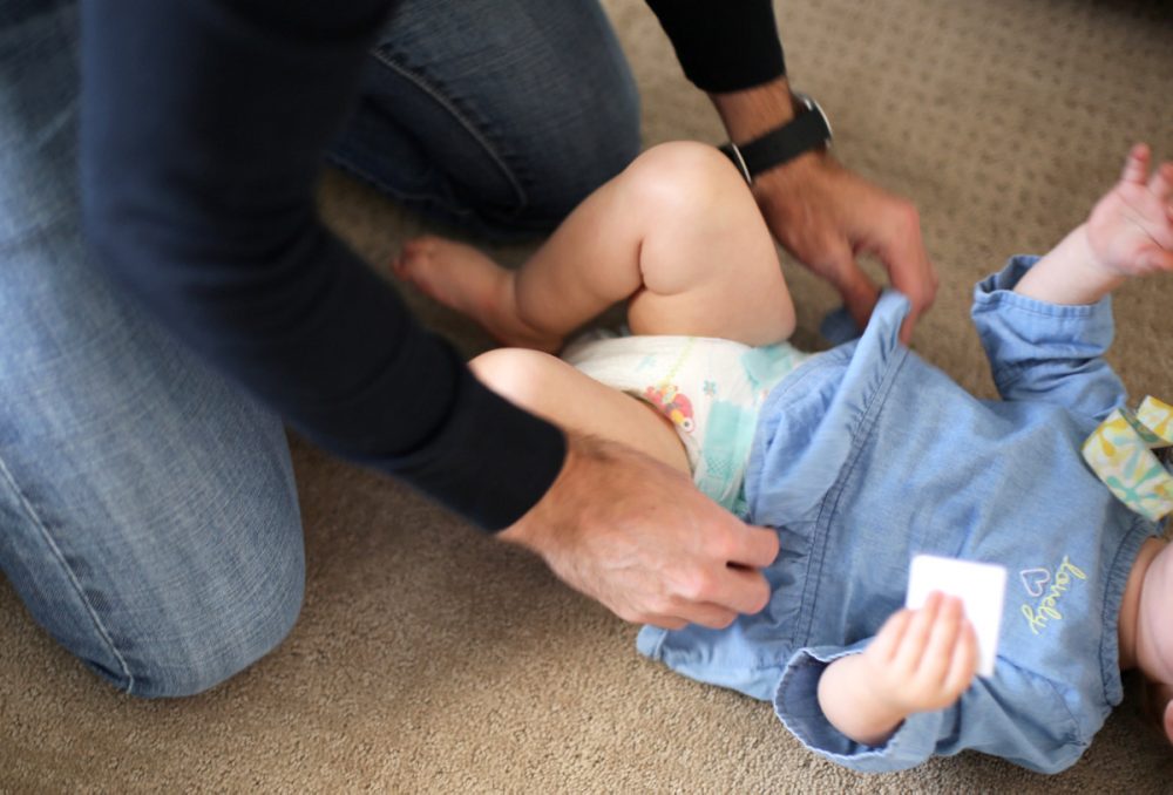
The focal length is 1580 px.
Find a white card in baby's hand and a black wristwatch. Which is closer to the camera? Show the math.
White card in baby's hand: pixel (969, 591), depth ≈ 86.7 cm
Black wristwatch: pixel (782, 141), depth ≈ 102.0 cm
Depths: 86.7 < 102.0
Answer: white card in baby's hand
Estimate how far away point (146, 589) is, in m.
0.938
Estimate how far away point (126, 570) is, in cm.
92.9
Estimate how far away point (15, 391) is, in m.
0.883
